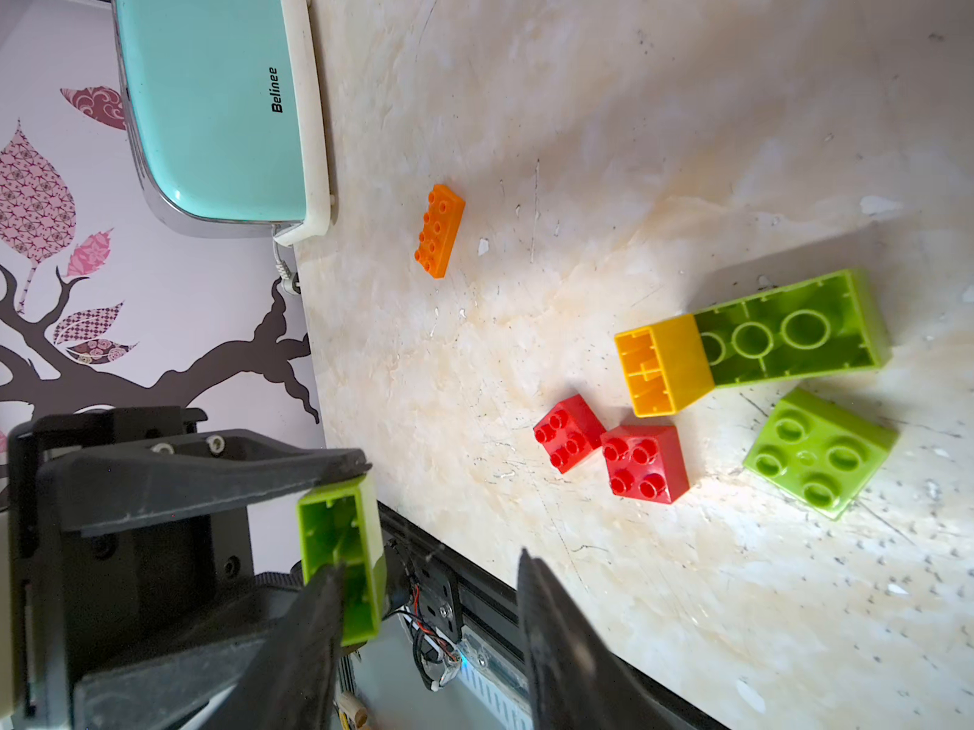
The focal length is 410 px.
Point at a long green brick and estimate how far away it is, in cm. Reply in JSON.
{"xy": [339, 521], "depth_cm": 10.2}
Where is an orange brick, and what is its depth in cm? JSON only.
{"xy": [444, 214], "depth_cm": 31.2}
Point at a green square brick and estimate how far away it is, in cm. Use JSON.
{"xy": [817, 452], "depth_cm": 15.0}
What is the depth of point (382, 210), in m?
0.414
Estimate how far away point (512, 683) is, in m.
0.342
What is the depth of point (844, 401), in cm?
15.6
